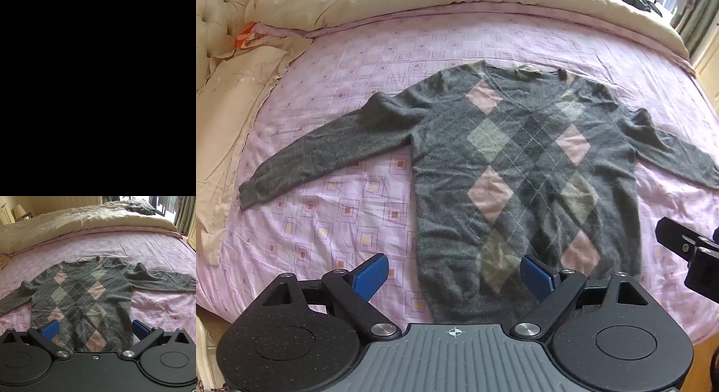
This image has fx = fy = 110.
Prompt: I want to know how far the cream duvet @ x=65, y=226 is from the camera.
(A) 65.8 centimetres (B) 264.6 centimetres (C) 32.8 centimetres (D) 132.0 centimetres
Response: A

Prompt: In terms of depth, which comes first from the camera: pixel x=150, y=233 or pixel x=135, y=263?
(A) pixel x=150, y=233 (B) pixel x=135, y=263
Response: B

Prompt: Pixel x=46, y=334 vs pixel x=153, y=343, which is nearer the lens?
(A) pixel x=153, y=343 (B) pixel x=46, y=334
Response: A

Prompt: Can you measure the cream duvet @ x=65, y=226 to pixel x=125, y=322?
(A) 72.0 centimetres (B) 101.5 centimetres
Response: A

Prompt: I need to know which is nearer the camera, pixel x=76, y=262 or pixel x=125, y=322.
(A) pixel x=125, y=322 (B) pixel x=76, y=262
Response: A

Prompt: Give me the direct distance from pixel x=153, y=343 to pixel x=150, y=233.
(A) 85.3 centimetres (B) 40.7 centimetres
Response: A

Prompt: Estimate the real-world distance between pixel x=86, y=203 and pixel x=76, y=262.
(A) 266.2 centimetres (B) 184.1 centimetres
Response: B

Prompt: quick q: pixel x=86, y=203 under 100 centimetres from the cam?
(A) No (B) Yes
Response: A

